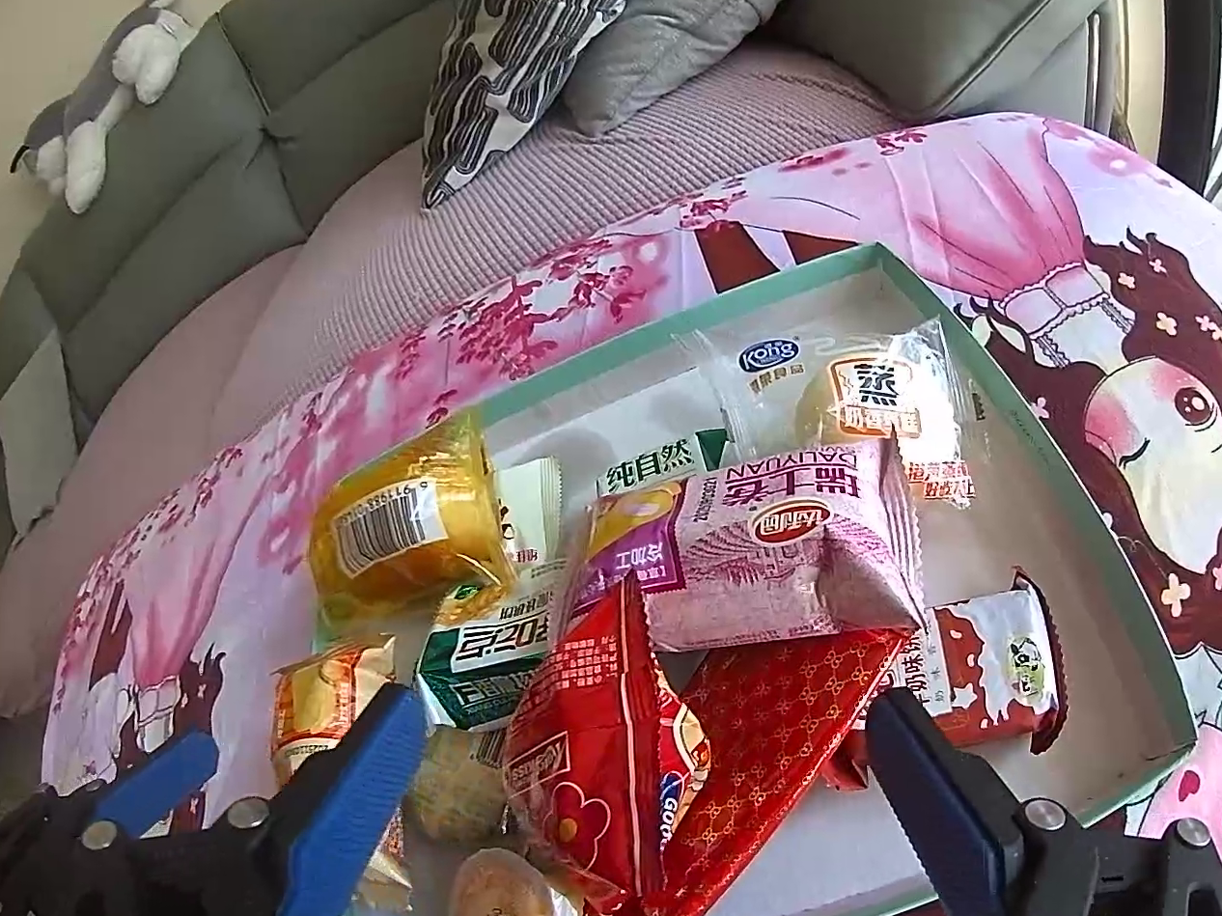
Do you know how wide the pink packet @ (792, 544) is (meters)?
0.045

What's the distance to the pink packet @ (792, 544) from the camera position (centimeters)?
13.0

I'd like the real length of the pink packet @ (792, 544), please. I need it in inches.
3.4

